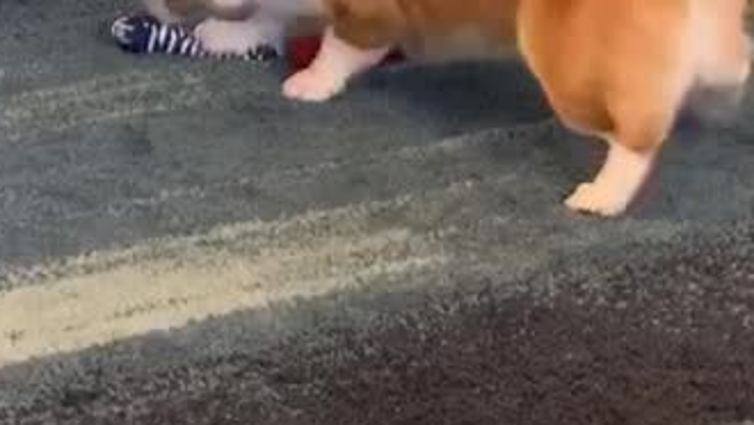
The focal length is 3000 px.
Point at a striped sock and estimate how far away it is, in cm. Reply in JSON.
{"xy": [174, 39], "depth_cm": 326.1}
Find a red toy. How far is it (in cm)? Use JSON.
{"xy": [311, 49], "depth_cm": 321.0}
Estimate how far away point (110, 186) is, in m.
2.960
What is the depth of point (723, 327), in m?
2.716
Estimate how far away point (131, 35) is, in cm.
326.5
